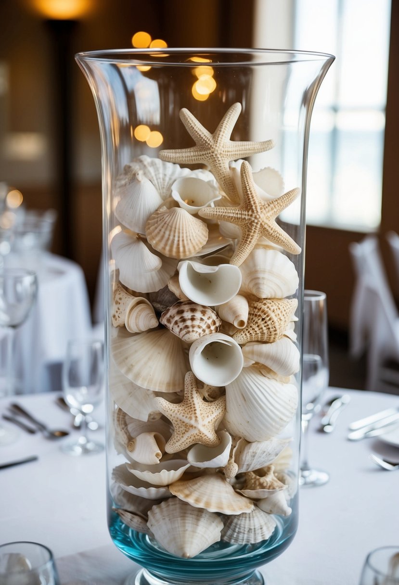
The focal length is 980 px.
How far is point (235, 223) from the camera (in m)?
0.916
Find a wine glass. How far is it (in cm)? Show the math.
Position in the image: (313, 376)
Edges: (309, 485), (316, 292)
Apparent size = sqrt((316 - 309)^2 + (485 - 292)^2) = 193 px
Actual size ≈ 25.1 cm
Distance = focal length * actual size / apparent size = 980 * 25.1 / 193 = 127.5 cm
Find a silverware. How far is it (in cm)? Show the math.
Position in the image: (37, 423)
Edges: (9, 405), (64, 436)
Apparent size = sqrt((64 - 9)^2 + (436 - 405)^2) = 63 px
Actual size ≈ 8.8 cm
Distance = focal length * actual size / apparent size = 980 * 8.8 / 63 = 136.9 cm
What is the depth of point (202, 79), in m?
0.929
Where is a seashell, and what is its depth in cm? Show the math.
Position in the image: (211, 495)
Edges: (170, 485), (252, 505)
Apparent size = sqrt((252 - 170)^2 + (505 - 485)^2) = 84 px
Actual size ≈ 8.1 cm
Distance = focal length * actual size / apparent size = 980 * 8.1 / 84 = 94.5 cm
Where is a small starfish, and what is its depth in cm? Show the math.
Position in the image: (216, 147)
Edges: (160, 151), (268, 149)
Apparent size = sqrt((268 - 160)^2 + (151 - 149)^2) = 108 px
Actual size ≈ 10.2 cm
Distance = focal length * actual size / apparent size = 980 * 10.2 / 108 = 92.6 cm
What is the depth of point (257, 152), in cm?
94.1
